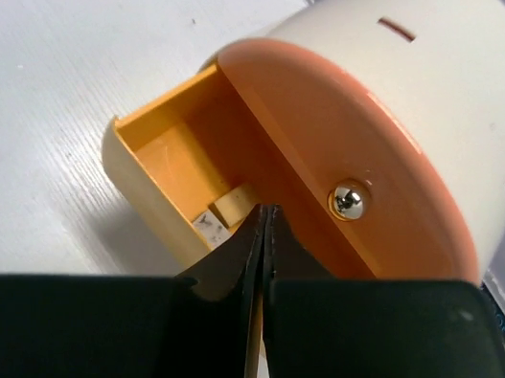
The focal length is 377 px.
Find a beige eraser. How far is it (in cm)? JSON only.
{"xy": [228, 205], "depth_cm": 27.1}
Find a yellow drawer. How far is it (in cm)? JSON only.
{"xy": [159, 142], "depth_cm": 27.1}
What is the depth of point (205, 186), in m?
0.278
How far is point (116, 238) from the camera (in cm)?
33.4
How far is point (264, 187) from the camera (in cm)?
29.8
